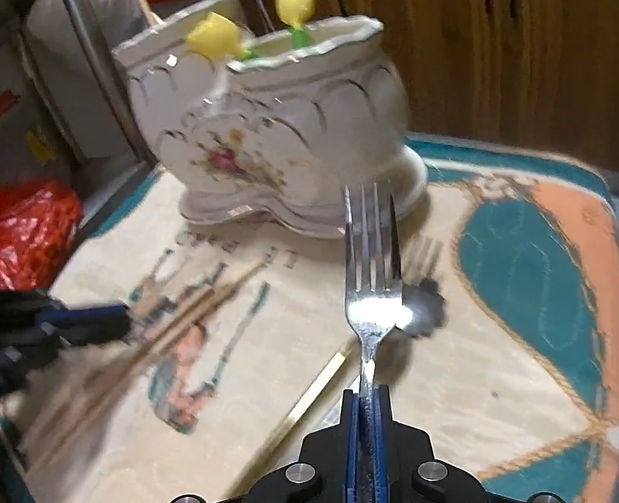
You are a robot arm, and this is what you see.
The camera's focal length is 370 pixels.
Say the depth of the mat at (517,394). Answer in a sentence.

Looking through the camera, the mat at (517,394) is about 5.0 in away.

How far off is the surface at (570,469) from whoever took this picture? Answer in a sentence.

The distance from the camera to the surface at (570,469) is 3.8 in.

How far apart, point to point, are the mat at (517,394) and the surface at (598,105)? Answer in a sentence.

The surface at (598,105) lies at a distance from the mat at (517,394) of about 39.0 in.

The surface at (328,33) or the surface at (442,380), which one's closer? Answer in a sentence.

Between the surface at (442,380) and the surface at (328,33), the one more in the foreground is the surface at (442,380).

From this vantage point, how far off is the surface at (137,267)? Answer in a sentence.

The z-distance from the camera to the surface at (137,267) is 10.7 in.

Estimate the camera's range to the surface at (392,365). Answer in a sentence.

The depth at the surface at (392,365) is 6.2 in.

